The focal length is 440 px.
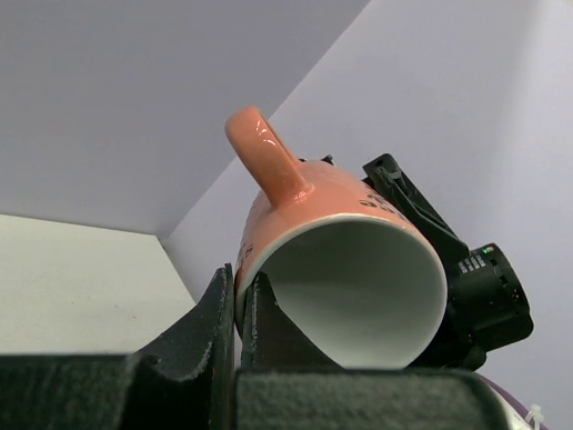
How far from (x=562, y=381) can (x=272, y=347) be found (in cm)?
74.0

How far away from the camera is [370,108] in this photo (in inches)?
34.32

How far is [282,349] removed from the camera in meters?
0.081

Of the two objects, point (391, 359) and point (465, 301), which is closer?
point (391, 359)

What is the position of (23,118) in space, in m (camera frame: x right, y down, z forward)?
(-0.393, -0.145, 0.629)

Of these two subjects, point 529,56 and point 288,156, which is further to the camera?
point 529,56

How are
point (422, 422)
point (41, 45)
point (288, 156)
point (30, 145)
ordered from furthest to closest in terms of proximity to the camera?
point (30, 145)
point (41, 45)
point (288, 156)
point (422, 422)

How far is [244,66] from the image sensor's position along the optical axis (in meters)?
0.820

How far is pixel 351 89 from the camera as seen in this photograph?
2.941 ft

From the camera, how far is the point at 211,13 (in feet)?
2.287

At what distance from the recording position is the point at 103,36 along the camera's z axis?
0.616 m

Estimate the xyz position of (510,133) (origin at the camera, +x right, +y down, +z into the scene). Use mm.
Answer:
(373, -135, 745)

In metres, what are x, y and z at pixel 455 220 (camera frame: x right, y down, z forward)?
(0.291, 0.010, 0.764)

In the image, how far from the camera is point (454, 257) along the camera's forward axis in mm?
244

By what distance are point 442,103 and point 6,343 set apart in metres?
0.799

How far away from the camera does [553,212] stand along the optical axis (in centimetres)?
69.7

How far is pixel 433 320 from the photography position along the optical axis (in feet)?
0.483

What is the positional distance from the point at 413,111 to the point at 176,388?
85.2cm

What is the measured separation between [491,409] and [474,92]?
845 mm

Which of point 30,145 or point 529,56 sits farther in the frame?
point 529,56

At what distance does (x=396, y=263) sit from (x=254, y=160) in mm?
63

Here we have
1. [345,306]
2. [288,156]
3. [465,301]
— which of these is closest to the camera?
[288,156]

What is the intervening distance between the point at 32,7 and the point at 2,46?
6.5cm
